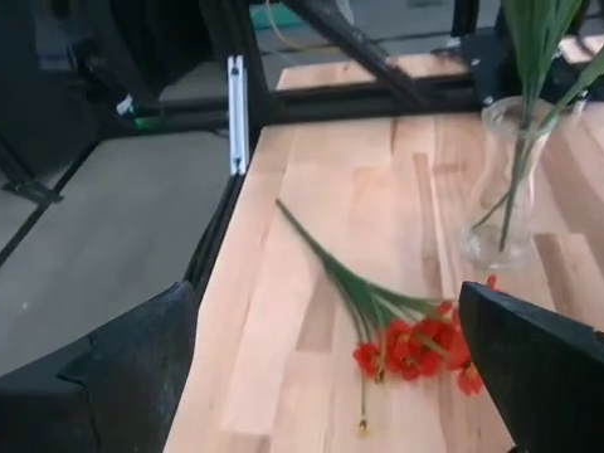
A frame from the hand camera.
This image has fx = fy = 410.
Would moving the red flower spray at (390, 334) a bit to the right, as the camera sees it, bring it sideways closer to the vase at (503, 189)? -> yes
Hand placement for shoving the red flower spray at (390, 334) away from the gripper: right or left side of it, from the camera's view? -> left
Which side of the photo is the vase at (503, 189) not on, right or left? -> left
Taking the top-left corner as the origin, which would have the minimum y pixel coordinate, the red flower spray at (390, 334) or the vase at (503, 189)? -> the vase
